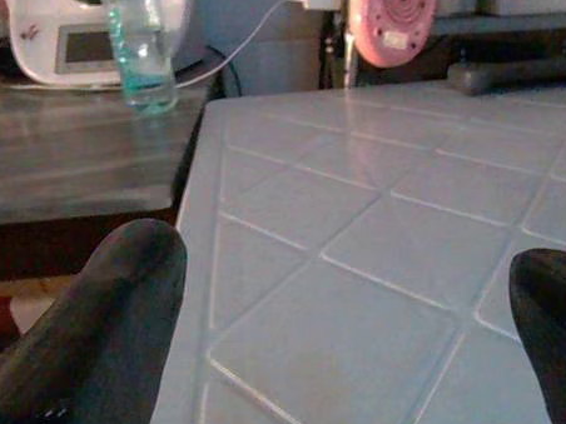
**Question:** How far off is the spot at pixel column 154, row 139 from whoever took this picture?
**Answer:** The spot at pixel column 154, row 139 sits about 56.6 cm away.

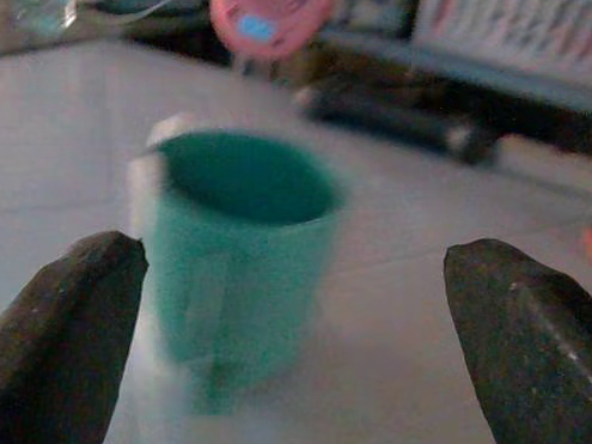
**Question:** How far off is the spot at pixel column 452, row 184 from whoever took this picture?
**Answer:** The spot at pixel column 452, row 184 sits about 45.3 cm away.

